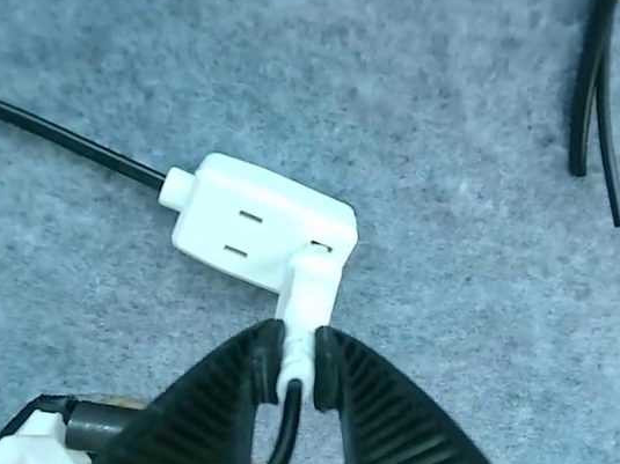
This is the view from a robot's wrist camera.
[request] The surface at (39,41) and the surface at (38,274): which is further from the camera? Answer in a sentence.
[reply] The surface at (38,274) is further away.
[request] depth from camera for the surface at (189,183)
Tell me briefly.
[reply] Close to 14.4 cm.
[request] Give the depth of the surface at (53,227) relative to the camera. Tell me briefly.
[reply] 16.2 cm.
[request] What's the 3D distance the surface at (46,306) to the surface at (311,220)? Tell me briefly.
[reply] Close to 9.5 cm.
[request] The surface at (311,220) — depth? Tell me briefly.
[reply] Looks like 14.4 cm.
[request] please estimate depth for the surface at (558,194)
Answer in a sentence.
[reply] Its depth is about 15.6 cm.
